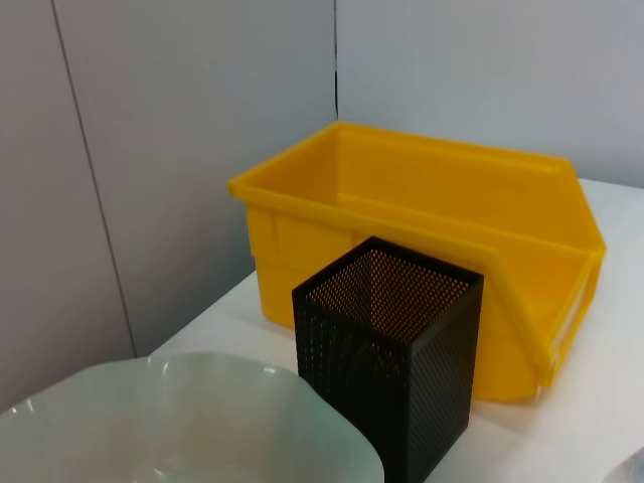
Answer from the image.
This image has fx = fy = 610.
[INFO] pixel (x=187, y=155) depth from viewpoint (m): 0.518
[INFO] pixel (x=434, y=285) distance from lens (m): 0.339
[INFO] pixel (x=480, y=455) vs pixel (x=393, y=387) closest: pixel (x=393, y=387)
